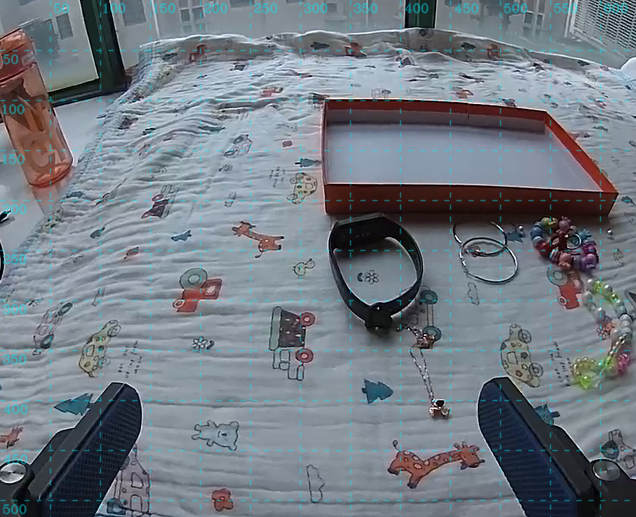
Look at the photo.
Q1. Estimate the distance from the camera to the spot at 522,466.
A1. Approx. 3.1 in.

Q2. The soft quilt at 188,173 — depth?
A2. Approx. 16.9 in.

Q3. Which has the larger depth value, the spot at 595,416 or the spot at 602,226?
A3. The spot at 602,226.

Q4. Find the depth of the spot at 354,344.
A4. Approx. 10.5 in.

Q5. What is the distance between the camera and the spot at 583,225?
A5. Approx. 13.8 in.

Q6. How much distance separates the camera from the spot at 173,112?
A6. Approx. 21.6 in.

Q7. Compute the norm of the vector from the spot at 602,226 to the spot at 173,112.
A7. Approx. 22.3 in.

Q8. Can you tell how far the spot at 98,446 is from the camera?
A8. Approx. 3.1 in.

